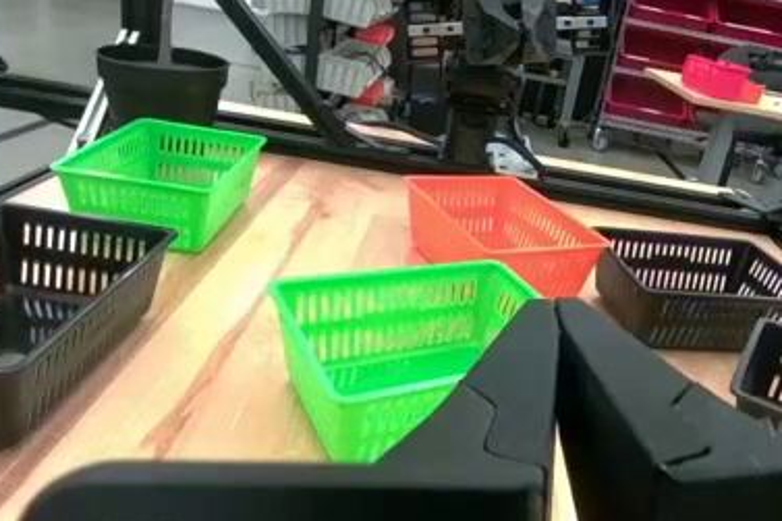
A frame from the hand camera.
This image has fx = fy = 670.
How should the gripper move laterally to back off from the green basket at (x=388, y=331): to the right or to the left? right
what vertical direction in the picture gets the gripper away from the green basket at (x=388, y=331), down or up? up
Would going 50 centimetres forward take the gripper's fingertips beyond the green basket at (x=388, y=331)? (yes/no) Yes.
